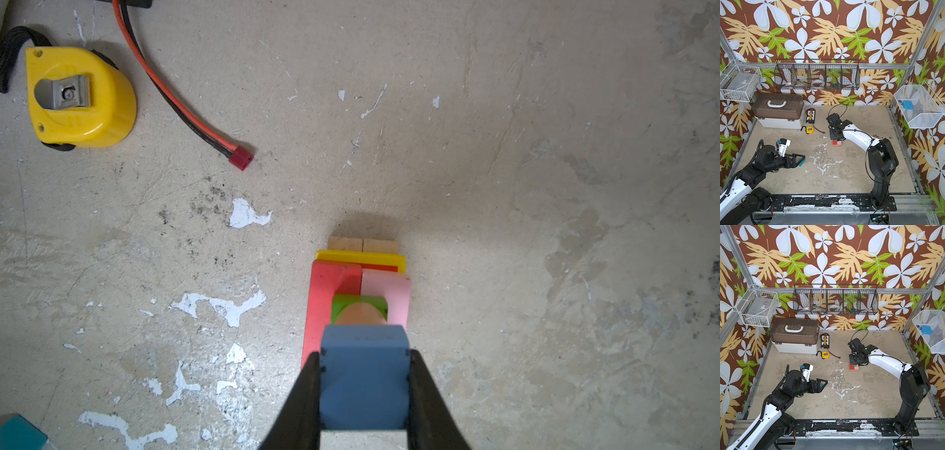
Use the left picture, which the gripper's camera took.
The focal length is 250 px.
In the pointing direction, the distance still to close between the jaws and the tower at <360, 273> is 5.7 centimeters.
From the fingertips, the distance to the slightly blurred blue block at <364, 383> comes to 1.2 centimeters.
